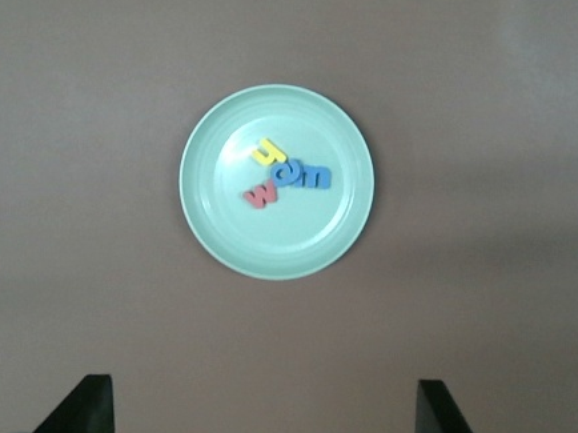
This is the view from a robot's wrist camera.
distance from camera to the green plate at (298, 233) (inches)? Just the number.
21.8
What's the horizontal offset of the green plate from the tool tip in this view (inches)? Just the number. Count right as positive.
0.4
